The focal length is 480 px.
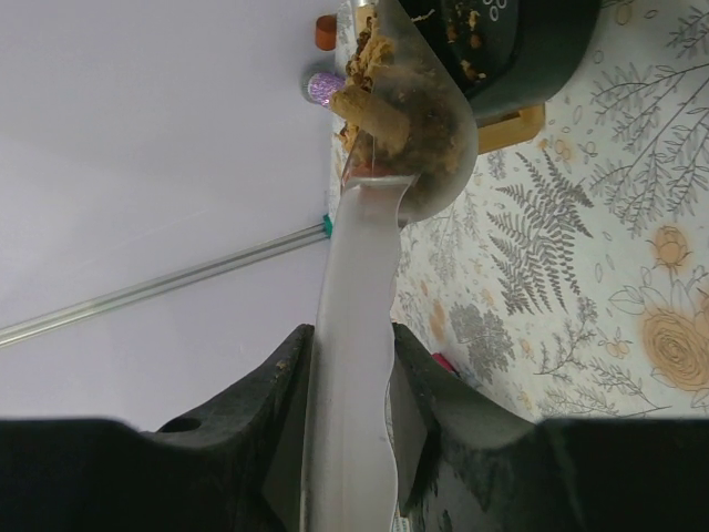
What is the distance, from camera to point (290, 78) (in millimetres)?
661

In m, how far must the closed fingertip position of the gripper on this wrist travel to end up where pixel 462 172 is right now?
0.071

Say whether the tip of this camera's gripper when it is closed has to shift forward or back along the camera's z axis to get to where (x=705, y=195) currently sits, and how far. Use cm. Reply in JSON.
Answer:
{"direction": "forward", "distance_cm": 4.9}

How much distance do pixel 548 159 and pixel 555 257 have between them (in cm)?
6.6

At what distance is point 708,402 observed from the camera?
23.1 cm

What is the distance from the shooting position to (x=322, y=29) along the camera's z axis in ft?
1.946

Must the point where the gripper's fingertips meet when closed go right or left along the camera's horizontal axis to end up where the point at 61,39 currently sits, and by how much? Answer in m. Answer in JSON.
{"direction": "left", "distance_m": 0.299}

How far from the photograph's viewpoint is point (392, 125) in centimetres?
16.2

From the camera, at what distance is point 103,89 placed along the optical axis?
56.0 centimetres

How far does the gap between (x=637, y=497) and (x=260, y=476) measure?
0.148 ft

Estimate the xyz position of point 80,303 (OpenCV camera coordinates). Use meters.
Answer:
(-0.588, 0.079, 1.019)

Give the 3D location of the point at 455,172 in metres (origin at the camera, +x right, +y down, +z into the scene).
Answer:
(0.036, -0.033, 0.171)

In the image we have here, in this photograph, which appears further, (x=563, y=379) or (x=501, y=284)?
(x=501, y=284)

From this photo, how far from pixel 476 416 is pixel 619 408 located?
276 millimetres

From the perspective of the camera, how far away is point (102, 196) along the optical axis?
2.400 ft

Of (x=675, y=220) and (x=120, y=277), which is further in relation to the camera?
(x=120, y=277)

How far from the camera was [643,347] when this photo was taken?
26.1 centimetres

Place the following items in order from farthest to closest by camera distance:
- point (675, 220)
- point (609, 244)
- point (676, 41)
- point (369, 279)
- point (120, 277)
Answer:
point (120, 277)
point (609, 244)
point (675, 220)
point (676, 41)
point (369, 279)

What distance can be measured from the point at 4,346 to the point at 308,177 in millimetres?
739

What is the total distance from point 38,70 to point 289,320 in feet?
2.229

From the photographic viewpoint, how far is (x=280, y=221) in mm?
1030

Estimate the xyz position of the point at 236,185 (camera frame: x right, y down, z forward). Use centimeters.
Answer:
(-20.7, -14.1, 84.4)

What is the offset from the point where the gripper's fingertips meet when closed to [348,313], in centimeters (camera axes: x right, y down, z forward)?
(-0.1, -0.7, -1.6)

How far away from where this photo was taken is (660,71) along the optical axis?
0.199m

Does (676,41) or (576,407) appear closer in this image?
(676,41)

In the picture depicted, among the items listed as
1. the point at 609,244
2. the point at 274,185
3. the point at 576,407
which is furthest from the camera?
the point at 274,185

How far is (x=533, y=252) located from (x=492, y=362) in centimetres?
16.8
